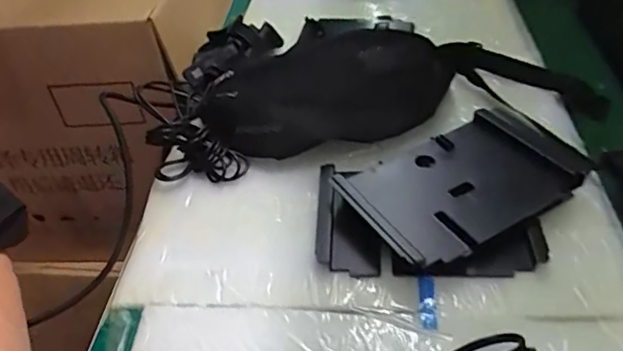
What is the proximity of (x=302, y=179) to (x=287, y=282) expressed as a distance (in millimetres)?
126

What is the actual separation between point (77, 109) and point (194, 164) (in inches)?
8.26

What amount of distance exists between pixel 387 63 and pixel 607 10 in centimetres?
23.7

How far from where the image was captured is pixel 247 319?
415 mm

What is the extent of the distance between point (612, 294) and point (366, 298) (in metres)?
0.187

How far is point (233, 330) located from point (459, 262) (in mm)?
186

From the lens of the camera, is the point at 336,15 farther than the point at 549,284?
Yes

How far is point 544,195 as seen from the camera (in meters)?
0.455

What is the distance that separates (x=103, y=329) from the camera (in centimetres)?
43.1

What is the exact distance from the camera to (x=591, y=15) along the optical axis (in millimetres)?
556

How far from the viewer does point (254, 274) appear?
446 mm

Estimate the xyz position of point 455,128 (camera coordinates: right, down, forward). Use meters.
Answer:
(0.146, -0.048, 0.536)

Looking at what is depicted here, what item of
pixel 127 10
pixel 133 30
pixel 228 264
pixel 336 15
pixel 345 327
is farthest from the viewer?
pixel 127 10

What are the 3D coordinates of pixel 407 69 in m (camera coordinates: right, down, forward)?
(0.114, -0.127, 0.629)

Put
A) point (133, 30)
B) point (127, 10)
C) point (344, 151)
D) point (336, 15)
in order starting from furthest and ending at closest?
point (127, 10)
point (336, 15)
point (133, 30)
point (344, 151)

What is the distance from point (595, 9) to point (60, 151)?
67.0 centimetres

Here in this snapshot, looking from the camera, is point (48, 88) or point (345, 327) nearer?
point (345, 327)

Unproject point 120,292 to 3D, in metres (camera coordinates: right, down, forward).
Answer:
(-0.163, 0.100, 0.448)

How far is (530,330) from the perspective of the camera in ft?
1.259

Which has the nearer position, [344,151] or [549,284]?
[549,284]

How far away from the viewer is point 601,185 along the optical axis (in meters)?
0.491

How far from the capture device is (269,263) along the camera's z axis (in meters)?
0.453

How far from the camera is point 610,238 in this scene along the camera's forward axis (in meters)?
0.440
